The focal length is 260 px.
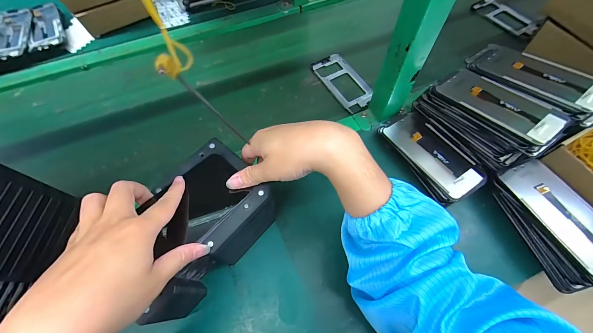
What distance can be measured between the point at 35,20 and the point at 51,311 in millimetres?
772

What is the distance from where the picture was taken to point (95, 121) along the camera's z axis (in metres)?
0.49

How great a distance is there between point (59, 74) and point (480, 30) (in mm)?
972

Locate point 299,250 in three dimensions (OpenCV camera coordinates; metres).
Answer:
(0.005, 0.123, 0.377)

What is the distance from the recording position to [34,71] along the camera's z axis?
1.849 ft

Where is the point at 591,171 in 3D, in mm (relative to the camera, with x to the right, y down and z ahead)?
(392, 6, 345)

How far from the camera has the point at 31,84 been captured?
551 millimetres

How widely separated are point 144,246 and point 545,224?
0.46 m

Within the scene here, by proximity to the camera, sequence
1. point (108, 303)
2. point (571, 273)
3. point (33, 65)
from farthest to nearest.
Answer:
1. point (33, 65)
2. point (571, 273)
3. point (108, 303)

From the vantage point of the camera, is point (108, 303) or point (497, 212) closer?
point (108, 303)

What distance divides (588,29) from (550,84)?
175 mm

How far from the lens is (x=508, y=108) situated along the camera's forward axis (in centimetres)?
36.6

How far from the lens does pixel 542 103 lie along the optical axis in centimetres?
36.0

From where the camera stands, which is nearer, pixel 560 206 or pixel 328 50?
pixel 560 206

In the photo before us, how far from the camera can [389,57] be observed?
378 mm

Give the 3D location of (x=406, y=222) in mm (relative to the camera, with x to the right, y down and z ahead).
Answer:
(104, 53, 247)

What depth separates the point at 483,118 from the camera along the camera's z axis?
14.59 inches

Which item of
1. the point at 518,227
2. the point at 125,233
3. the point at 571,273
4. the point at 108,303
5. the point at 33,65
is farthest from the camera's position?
the point at 33,65

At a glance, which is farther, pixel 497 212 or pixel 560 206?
pixel 497 212

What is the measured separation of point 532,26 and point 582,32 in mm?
215

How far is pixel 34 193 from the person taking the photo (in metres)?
0.29

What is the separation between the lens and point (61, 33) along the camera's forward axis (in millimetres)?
594

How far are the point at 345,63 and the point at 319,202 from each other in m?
0.33
